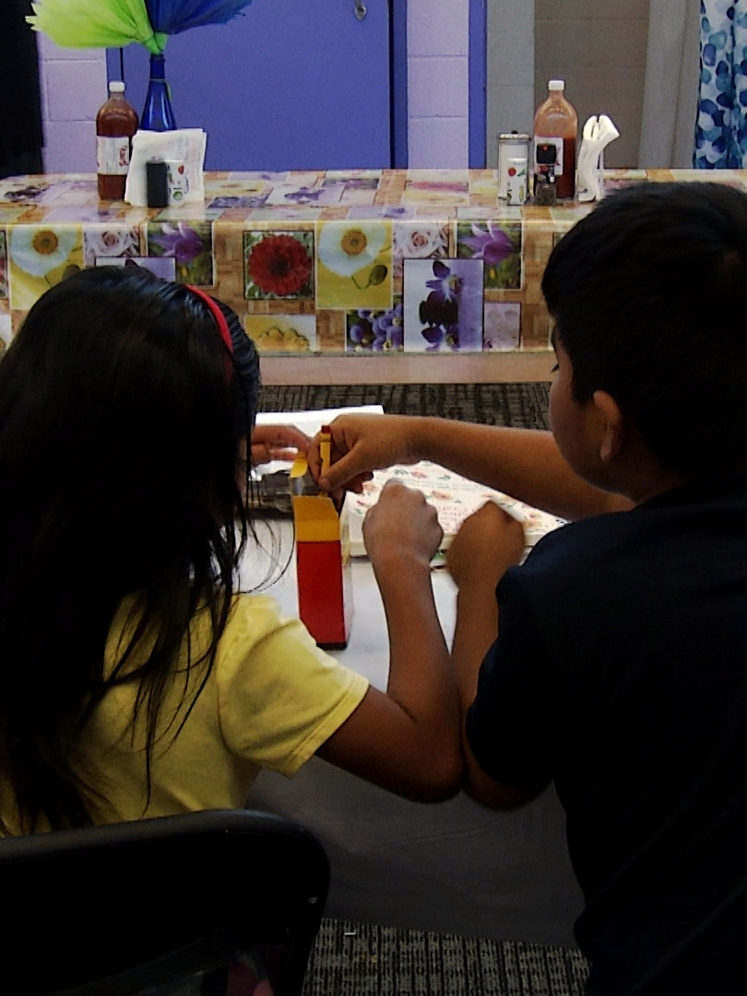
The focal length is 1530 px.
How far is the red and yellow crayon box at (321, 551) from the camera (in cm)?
123.1
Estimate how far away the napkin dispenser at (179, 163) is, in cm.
281.4
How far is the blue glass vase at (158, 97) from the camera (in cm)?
296.3
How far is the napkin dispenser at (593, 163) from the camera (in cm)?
283.8
